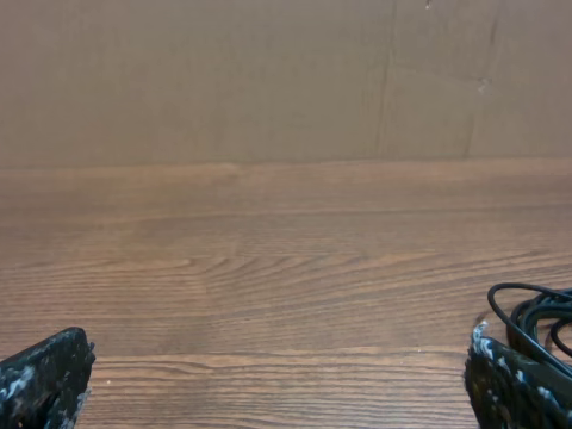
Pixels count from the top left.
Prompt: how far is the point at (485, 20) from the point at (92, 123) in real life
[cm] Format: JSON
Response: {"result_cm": 58.7}

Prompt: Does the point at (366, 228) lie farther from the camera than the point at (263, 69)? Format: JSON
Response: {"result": false}

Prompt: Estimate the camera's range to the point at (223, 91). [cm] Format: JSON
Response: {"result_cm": 56.8}

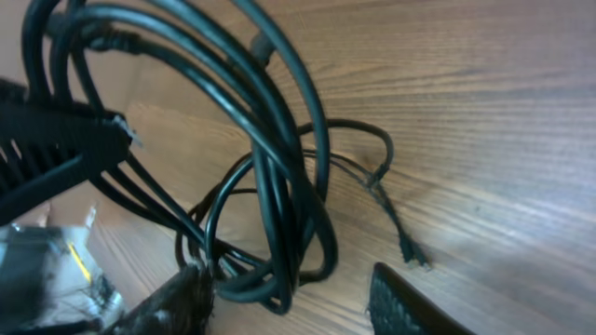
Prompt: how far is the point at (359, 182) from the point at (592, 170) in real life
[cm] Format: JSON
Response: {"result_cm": 20.6}

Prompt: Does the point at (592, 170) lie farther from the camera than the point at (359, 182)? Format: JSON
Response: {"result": false}

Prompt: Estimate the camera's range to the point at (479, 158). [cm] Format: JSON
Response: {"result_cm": 29.5}

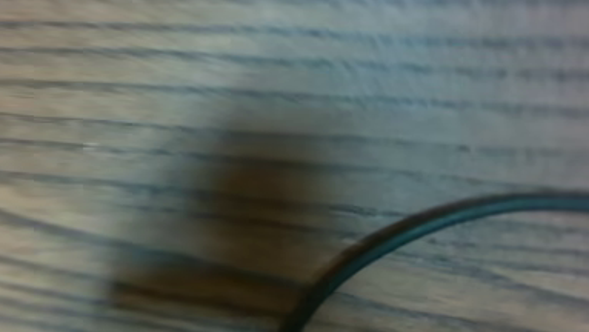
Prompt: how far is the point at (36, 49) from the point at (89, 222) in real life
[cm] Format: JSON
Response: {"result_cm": 4.3}

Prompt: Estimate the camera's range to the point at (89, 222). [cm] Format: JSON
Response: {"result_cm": 11.3}

